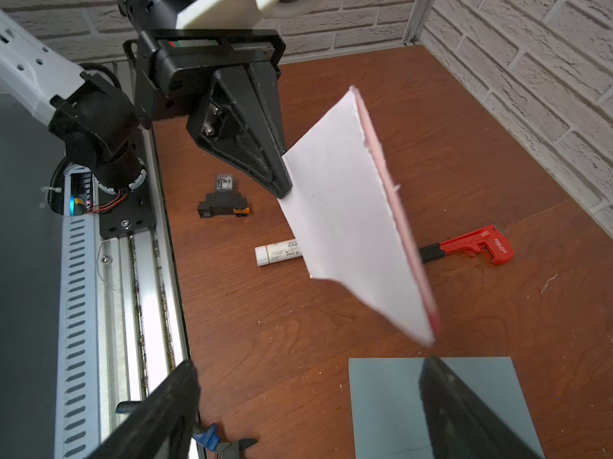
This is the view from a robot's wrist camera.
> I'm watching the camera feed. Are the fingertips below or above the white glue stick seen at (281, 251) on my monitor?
The fingertips appear below the white glue stick seen at (281, 251) in the image.
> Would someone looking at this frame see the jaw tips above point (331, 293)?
No.
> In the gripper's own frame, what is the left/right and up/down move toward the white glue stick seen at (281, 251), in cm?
Move 3.4 cm to the left and 13.8 cm down.
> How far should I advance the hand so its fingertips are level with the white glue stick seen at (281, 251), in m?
Something like 0.272 m.
